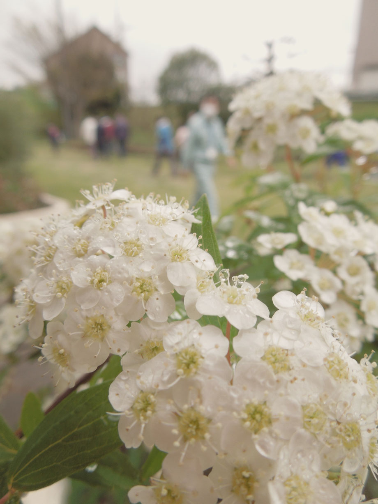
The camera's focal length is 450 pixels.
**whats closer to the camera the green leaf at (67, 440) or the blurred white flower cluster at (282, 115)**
the green leaf

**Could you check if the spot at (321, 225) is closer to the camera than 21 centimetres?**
yes

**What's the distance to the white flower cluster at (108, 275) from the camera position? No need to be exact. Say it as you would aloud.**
nine centimetres

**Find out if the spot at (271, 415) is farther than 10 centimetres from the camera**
no

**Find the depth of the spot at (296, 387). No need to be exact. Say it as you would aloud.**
nine centimetres

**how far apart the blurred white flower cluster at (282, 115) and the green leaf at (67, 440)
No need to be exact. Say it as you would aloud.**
eleven centimetres

